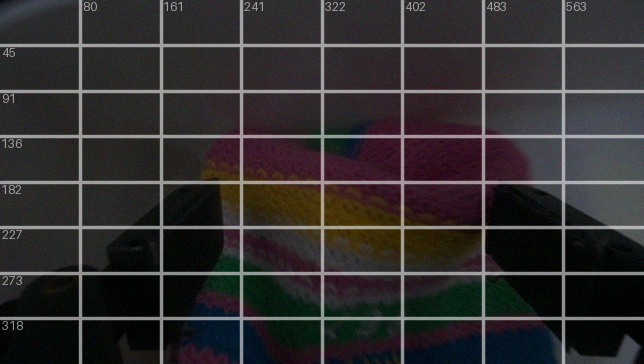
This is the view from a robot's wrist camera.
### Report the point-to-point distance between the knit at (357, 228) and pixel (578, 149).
130 mm

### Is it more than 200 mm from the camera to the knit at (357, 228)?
no

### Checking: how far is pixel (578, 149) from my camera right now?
157 mm

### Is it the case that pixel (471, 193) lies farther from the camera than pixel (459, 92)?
no

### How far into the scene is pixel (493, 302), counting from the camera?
113 mm

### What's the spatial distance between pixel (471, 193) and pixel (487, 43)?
57 mm

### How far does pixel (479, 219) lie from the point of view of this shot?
94 mm

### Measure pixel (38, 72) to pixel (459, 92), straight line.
137 mm

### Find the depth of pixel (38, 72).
90 mm

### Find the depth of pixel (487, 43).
114 mm

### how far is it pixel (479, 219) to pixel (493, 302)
39 mm

